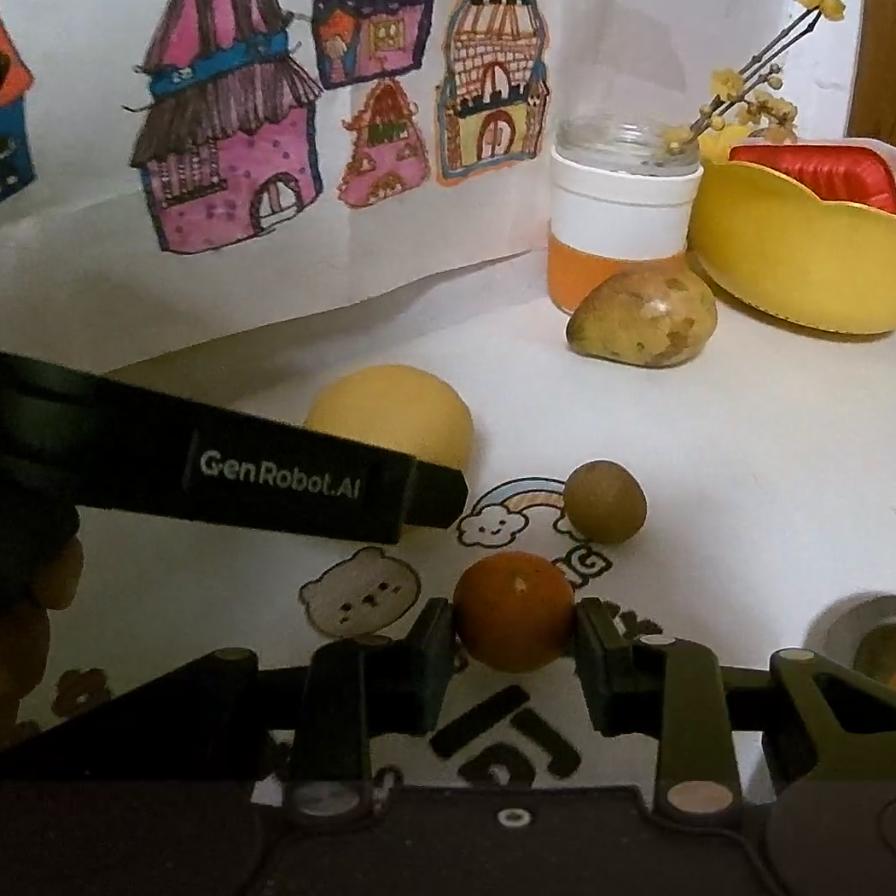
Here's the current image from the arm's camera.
Query: Would the small brown ball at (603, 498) turn out too wide for fingers spreading to 6 centimeters?
Result: no
Query: Tell me whether the small brown ball has to head closer to the camera or farther from the camera to reach the orange tomato-like fruit at (514, 602).
Result: closer
Query: The camera is staying still. Which way should the small brown ball move so it's centred from side to side in the photo?
Result: left
